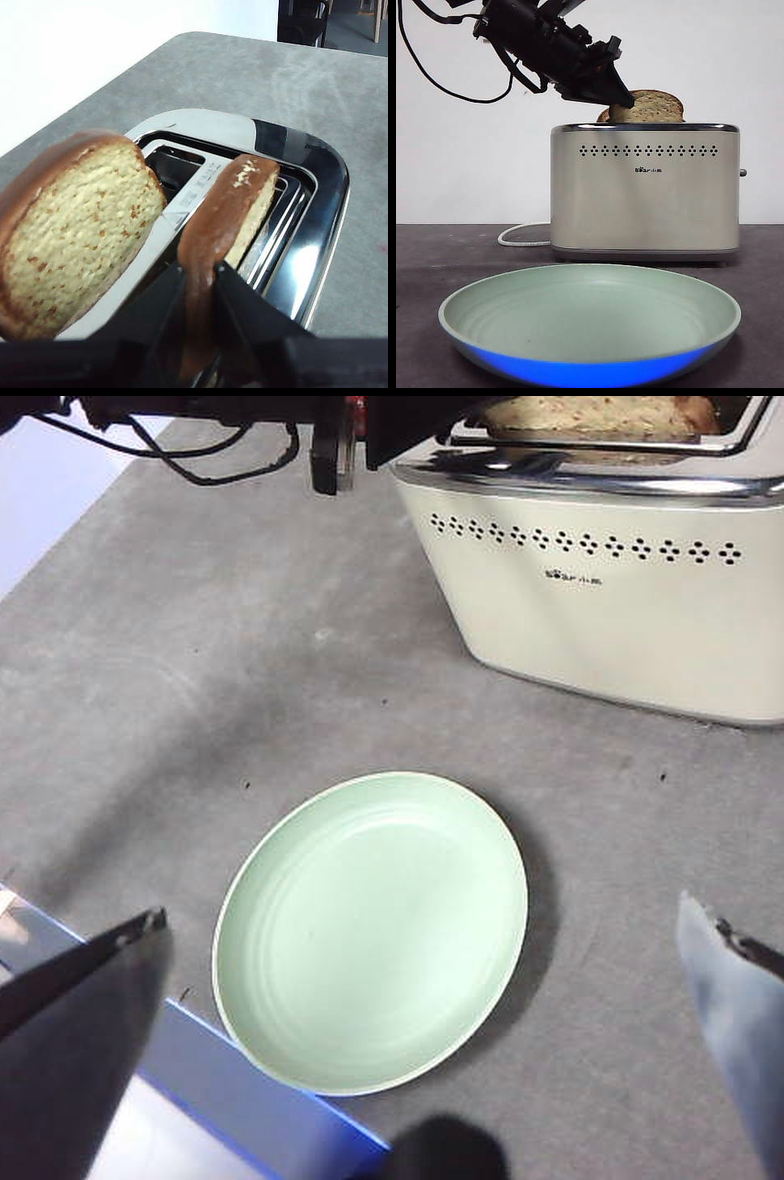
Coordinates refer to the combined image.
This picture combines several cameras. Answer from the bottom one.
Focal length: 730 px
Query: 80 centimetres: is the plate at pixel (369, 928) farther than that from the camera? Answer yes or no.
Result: No
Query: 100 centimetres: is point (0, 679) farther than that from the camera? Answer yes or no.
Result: No
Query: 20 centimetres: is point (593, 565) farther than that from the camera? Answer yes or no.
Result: Yes
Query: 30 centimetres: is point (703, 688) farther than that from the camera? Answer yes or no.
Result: Yes
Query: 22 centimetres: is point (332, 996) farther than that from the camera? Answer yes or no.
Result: Yes
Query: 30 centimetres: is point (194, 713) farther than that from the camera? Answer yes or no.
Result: Yes
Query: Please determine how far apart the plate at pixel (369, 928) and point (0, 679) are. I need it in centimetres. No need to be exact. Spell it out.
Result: Fifty-three centimetres
